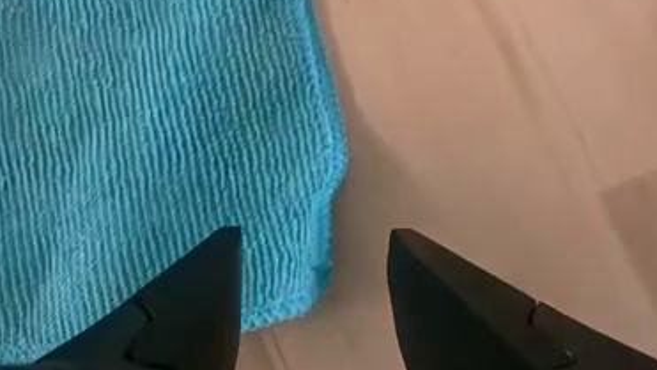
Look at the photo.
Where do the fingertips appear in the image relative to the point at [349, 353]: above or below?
In the image, the fingertips are above the point at [349, 353].
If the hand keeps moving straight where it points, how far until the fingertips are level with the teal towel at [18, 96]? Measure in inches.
Looks like 1.7 in.
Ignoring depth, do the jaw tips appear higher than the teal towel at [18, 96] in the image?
No.
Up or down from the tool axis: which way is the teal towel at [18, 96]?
Go up.
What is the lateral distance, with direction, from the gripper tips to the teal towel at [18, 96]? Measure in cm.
Close to 7.4 cm left.
